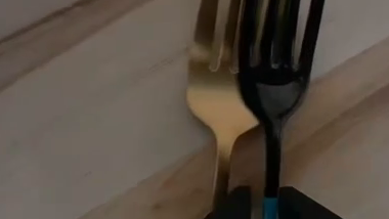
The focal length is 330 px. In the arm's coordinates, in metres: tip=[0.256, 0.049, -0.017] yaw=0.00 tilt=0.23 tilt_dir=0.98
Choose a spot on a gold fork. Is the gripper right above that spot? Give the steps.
Gold fork: pixel (217, 92)
Spot straight below the gripper: (268, 202)
Gap right in the image ≈ -0.017 m
Gap up in the image ≈ 0.036 m
Image right, in the arm's axes = (cos(yaw), sin(yaw)) = (cos(0.00), sin(0.00)) = (1.000, 0.000)
Image up, in the arm's axes = (-sin(yaw), cos(yaw)) = (0.000, 1.000)
Move = gap right × image right + gap up × image up = -0.017 × (1.000, 0.000) + 0.036 × (0.000, 1.000) = (-0.017, 0.036) m
New position = tip + move = (0.256, 0.049) + (-0.017, 0.036) = (0.239, 0.085) m
Distance to move = √((-0.017)² + 0.036²) = 0.040 m
Lined up (within 0.02 m)? 0.040 ≥ 0.02, so no
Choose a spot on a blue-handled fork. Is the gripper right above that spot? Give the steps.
Blue-handled fork: pixel (268, 92)
Spot straight below the gripper: (268, 202)
Gap right in the image ≈ -0.002 m
Gap up in the image ≈ 0.036 m
Image right, in the arm's axes = (cos(yaw), sin(yaw)) = (cos(0.00), sin(0.00)) = (1.000, 0.000)
Image up, in the arm's axes = (-sin(yaw), cos(yaw)) = (0.000, 1.000)
Move = gap right × image right + gap up × image up = -0.002 × (1.000, 0.000) + 0.036 × (0.000, 1.000) = (-0.002, 0.036) m
New position = tip + move = (0.256, 0.049) + (-0.002, 0.036) = (0.254, 0.085) m
Distance to move = √((-0.002)² + 0.036²) = 0.036 m
Lined up (within 0.02 m)? 0.036 ≥ 0.02, so no
